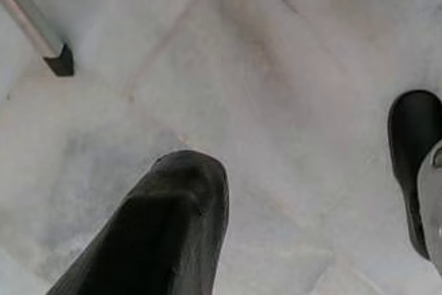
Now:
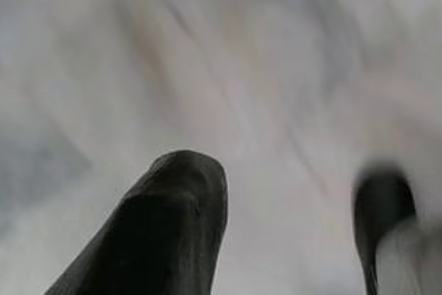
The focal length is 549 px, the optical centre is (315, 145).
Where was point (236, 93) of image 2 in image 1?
[357, 71]
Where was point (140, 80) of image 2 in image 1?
[252, 70]
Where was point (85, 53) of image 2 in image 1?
[188, 50]
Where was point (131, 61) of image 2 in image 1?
[239, 52]
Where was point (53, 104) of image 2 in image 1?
[161, 108]
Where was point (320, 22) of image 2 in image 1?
out of view
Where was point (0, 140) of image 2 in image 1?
[110, 154]
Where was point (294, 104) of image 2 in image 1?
[419, 74]
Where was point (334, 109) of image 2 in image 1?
out of view
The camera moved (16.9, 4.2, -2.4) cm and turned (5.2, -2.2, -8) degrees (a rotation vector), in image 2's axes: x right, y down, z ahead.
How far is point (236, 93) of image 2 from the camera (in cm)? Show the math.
Same point in image 1: (357, 71)
Lens distortion: small
Without the rotation = (357, 71) rotated by (-5.2, 2.2, 8) degrees = (384, 129)
Shift in x = 384 - 236 = 148 px
Pixels from centre = 384 - 315 = 69 px
Depth = (focal length * move right - pixels from centre * move ahead) / shift = (549 * 16.9 - 69 * (-2.4)) / 148 = (9278.1 - (-165.6)) / 148 = 9443.7 / 148 = 63.8 cm
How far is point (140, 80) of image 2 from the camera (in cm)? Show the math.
Same point in image 1: (252, 70)
Lens distortion: small
Without the rotation = (252, 70) rotated by (-5.2, 2.2, 8) degrees = (281, 114)
Shift in x = 281 - 140 = 141 px
Pixels from centre = 281 - 315 = -34 px
Depth = (focal length * move right - pixels from centre * move ahead) / shift = (549 * 16.9 - (-34) * (-2.4)) / 141 = (9278.1 - 81.6) / 141 = 9196.5 / 141 = 65.2 cm
